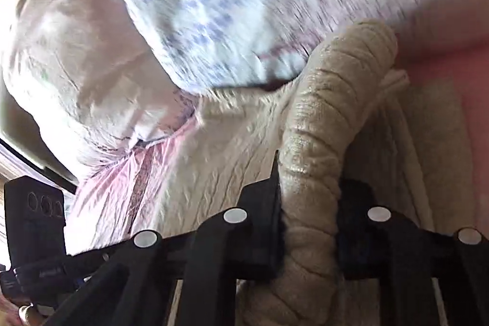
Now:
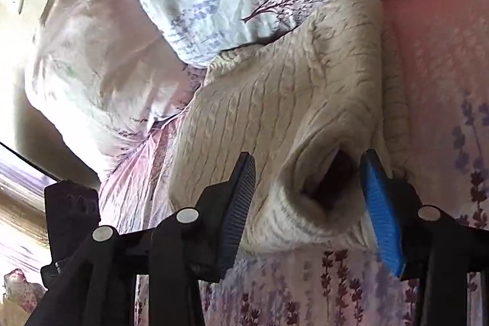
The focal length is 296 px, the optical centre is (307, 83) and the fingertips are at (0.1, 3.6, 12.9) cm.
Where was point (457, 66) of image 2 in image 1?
out of view
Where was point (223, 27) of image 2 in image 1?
[230, 60]
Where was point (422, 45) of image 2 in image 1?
out of view
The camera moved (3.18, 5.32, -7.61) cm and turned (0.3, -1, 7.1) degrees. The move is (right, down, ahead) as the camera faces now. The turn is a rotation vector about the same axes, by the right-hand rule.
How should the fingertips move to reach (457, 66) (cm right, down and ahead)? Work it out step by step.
Same point in image 1: out of view, so can't triangulate
Depth ≈ 19.5 cm
Right of the camera ≈ 10.9 cm
Down from the camera ≈ -1.2 cm
Offset = (right, down, depth) - fingertips = (10.9, -1.2, 19.5) - (0.1, 3.6, 12.9) = (10.8, -4.8, 6.6) cm
Would the fingertips close on that exact spot? no
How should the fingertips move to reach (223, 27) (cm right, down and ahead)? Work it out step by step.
Same point in image 1: (230, 60)
Lens distortion: small
Without the rotation = (230, 60) rotated by (-0.3, 1, -7.1) degrees = (233, 71)
Shift in y = 71 - 27 = 44 px
Pixels from centre = 71 - 83 = -12 px
Depth = (focal length × move down - pixels from centre × move ahead) / shift = (296 × 5.32 - (-12) × (-7.61)) / 44 = (1574.72 - 91.32) / 44 = 1483.4 / 44 = 33.7 cm
Right of the camera ≈ -9.9 cm
Down from the camera ≈ -6.6 cm
Offset = (right, down, depth) - fingertips = (-9.9, -6.6, 33.7) - (0.1, 3.6, 12.9) = (-10.0, -10.2, 20.8) cm
Would the fingertips close on that exact spot? no
